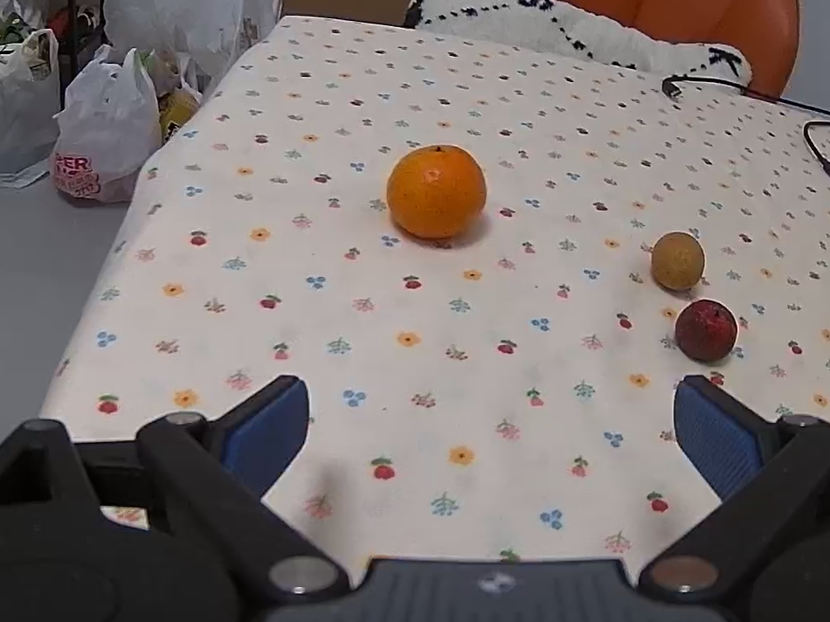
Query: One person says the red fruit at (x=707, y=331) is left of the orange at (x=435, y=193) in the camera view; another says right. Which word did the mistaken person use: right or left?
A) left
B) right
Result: A
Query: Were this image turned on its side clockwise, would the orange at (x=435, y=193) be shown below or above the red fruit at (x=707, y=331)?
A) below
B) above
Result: B
